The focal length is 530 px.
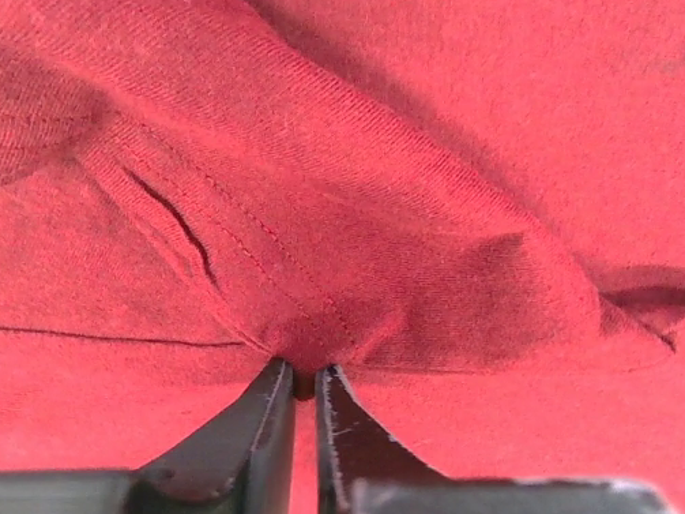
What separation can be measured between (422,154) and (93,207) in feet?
0.244

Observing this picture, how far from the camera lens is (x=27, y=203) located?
11.8 centimetres

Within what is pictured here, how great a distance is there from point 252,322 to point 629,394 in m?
0.112

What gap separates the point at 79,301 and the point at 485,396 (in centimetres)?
11.2

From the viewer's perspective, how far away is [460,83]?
0.110m

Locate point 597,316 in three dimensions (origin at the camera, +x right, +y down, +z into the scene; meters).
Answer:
(0.062, 0.015, 0.130)

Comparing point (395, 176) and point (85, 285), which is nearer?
point (395, 176)

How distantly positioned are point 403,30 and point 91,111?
6.3cm

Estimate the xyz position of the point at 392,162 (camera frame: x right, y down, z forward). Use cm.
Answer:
(1.0, -1.9, 10.6)

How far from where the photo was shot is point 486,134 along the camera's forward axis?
0.116m

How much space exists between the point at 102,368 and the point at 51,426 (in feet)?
0.112

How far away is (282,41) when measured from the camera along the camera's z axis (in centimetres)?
9.8

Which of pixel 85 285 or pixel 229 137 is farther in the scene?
pixel 85 285

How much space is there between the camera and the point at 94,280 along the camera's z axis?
0.128 metres

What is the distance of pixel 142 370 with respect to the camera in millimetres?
138

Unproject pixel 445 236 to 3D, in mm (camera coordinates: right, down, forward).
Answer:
(23, -5, 119)

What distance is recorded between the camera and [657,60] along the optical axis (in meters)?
0.110

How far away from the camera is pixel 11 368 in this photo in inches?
5.45

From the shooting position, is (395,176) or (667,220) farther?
(667,220)

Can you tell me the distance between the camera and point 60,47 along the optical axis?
9.1cm

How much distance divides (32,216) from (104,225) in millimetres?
16
